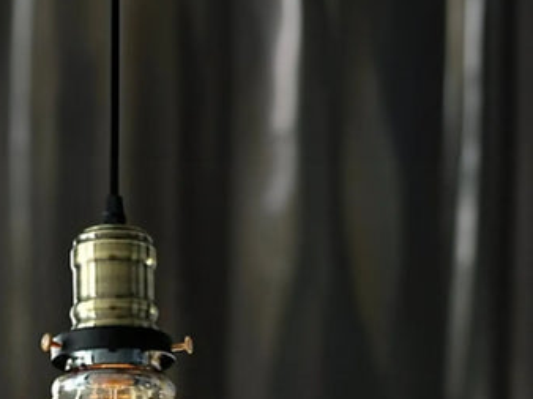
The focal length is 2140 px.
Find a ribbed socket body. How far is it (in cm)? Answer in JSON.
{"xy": [114, 278], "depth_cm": 128.3}
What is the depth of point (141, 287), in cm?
129.1
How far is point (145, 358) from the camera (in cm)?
128.1
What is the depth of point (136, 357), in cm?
127.7
